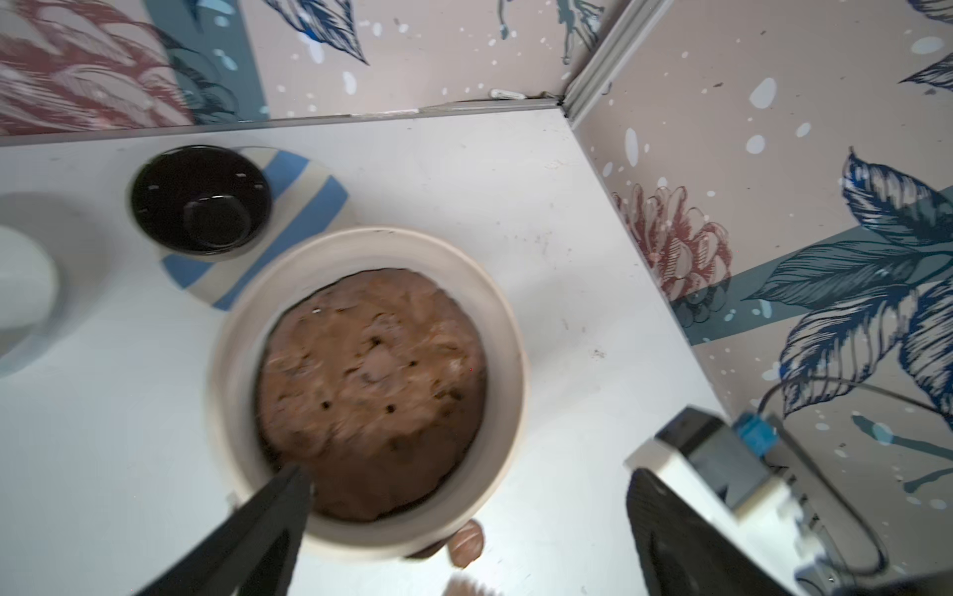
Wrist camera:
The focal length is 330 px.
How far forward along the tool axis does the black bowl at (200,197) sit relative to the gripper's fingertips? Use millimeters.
That'd be 285 millimeters.
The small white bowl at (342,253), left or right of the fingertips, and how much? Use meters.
Looks like 0.099 meters left.
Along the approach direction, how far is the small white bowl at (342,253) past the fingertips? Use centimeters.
Roughly 18.1 centimeters ahead of the tips.
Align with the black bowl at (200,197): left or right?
Left, as far as I can tell.
